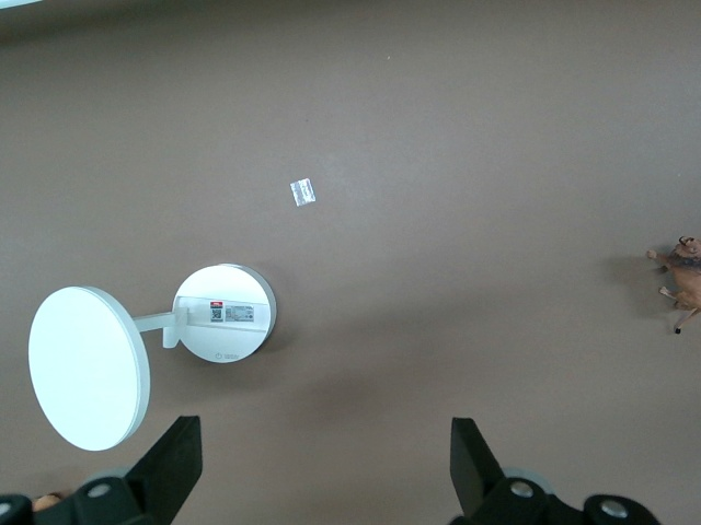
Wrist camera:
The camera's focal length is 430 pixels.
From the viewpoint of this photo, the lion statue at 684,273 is 49 cm away.
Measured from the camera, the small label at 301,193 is 53 cm away.
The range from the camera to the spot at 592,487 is 55 cm.
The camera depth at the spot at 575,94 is 52 cm.
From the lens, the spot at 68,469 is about 55 cm away.
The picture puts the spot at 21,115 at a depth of 52 cm.
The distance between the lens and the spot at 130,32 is 52 cm.
